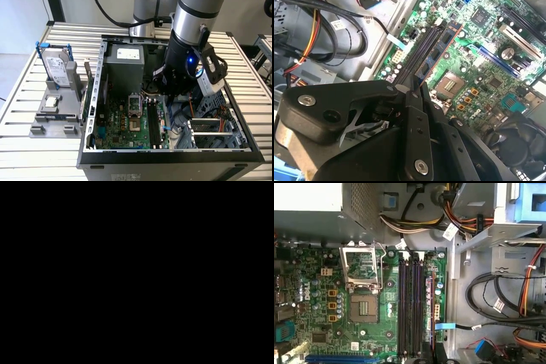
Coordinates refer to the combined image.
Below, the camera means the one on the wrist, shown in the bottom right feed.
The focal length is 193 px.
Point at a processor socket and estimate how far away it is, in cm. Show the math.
Position in the image: (363, 308)
Endpoints: (350, 308), (377, 308)
Size in pixels = 377 − 350 = 27 px
Actual size ≈ 4.0 cm
Distance = focal length × actual size / size in pixels = 193 × 4.0 / 27 = 28.6 cm
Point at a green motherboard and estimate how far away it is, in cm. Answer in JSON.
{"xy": [360, 335], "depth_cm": 28.7}
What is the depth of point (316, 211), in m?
0.135
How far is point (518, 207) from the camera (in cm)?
12.6
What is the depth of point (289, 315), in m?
0.276
